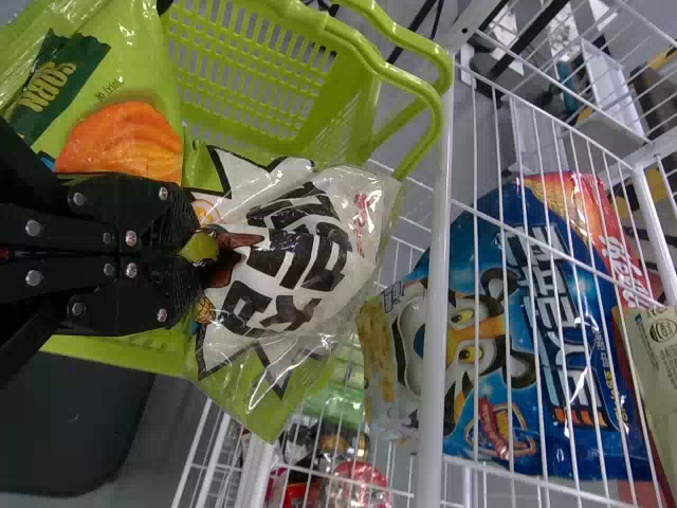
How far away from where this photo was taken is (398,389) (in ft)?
1.428

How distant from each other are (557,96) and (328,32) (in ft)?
9.135

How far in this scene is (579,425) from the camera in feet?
1.052

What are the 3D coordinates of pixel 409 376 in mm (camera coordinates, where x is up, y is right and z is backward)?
(-129, 69, -429)

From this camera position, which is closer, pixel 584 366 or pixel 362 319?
pixel 584 366

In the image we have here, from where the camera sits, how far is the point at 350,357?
727 mm

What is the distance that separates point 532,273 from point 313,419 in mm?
468

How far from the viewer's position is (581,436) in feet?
1.046

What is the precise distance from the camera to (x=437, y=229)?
0.861 ft

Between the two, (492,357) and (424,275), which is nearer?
(492,357)

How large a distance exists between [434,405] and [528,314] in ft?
0.673

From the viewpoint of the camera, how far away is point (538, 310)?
36.4cm

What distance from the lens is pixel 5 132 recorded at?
3.62 inches

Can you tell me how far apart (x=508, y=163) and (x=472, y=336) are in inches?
74.63

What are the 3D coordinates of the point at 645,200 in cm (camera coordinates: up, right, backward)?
(5.2, 30.6, -41.7)

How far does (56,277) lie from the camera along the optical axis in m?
0.102

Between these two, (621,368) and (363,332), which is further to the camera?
(363,332)
